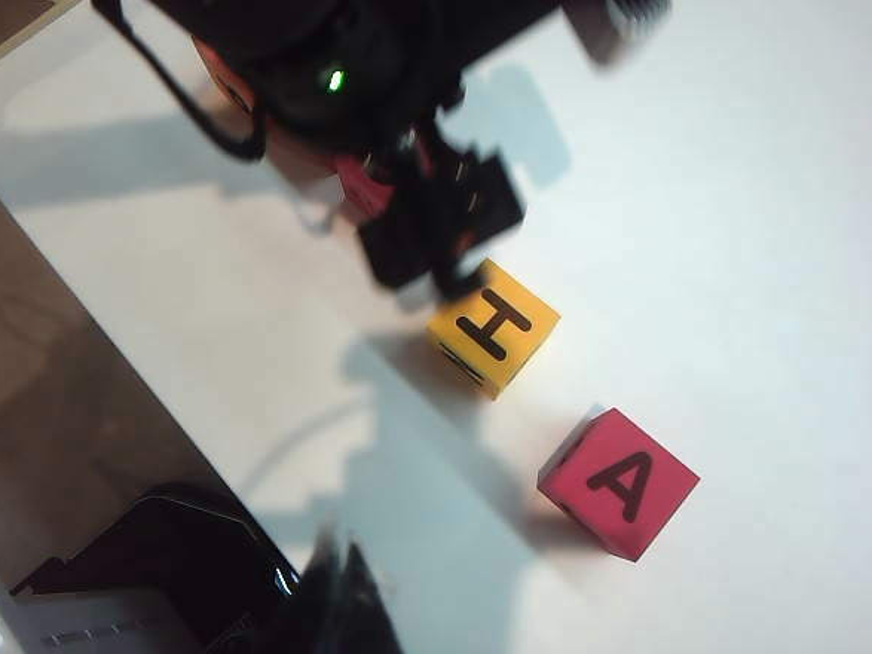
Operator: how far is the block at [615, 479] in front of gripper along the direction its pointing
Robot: 0.169 meters.
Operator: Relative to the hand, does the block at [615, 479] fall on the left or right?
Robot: Right.
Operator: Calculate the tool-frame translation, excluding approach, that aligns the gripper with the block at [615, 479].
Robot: Right by 0.105 meters, down by 0.161 meters.
